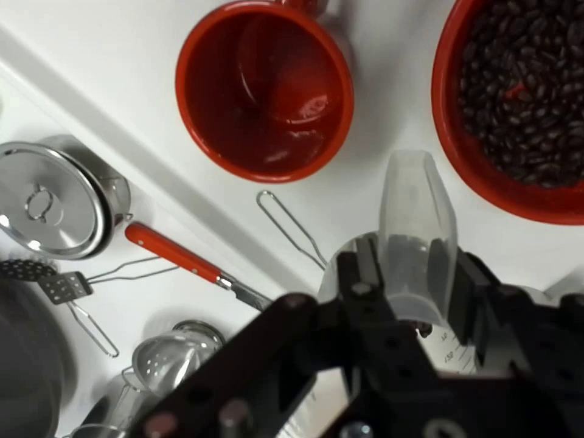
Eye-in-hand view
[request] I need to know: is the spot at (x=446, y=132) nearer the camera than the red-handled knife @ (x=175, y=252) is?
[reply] yes
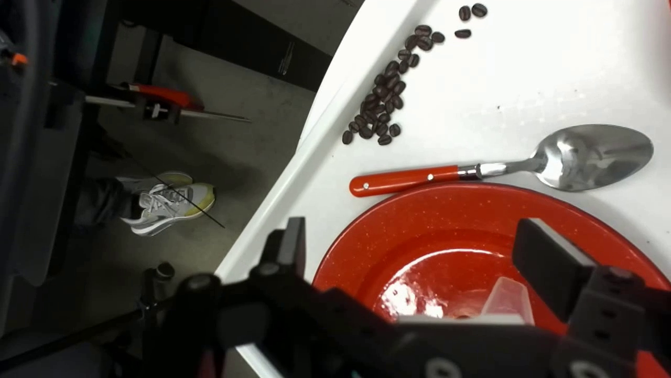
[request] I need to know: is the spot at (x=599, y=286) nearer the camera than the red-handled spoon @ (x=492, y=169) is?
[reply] yes
